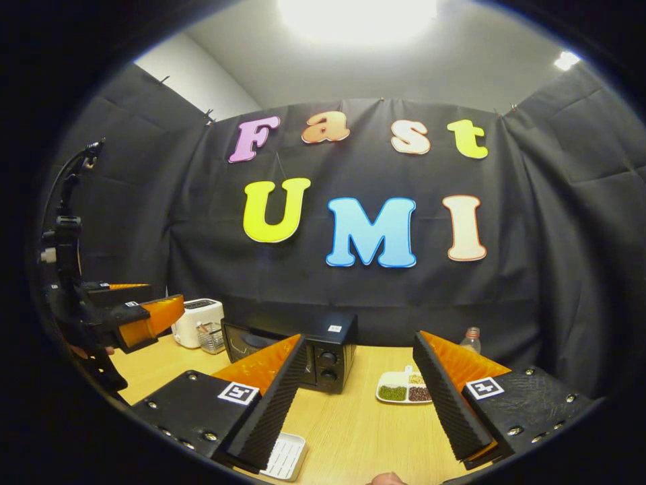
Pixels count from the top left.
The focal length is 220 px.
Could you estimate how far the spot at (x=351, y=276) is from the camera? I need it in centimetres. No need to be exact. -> Depth: 75 centimetres.
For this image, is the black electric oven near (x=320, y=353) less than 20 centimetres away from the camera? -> no
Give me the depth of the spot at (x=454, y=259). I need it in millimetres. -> Maybe 654 millimetres.
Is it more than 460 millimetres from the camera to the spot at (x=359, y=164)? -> yes
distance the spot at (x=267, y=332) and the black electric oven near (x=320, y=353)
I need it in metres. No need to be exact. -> They're about 0.13 metres apart.
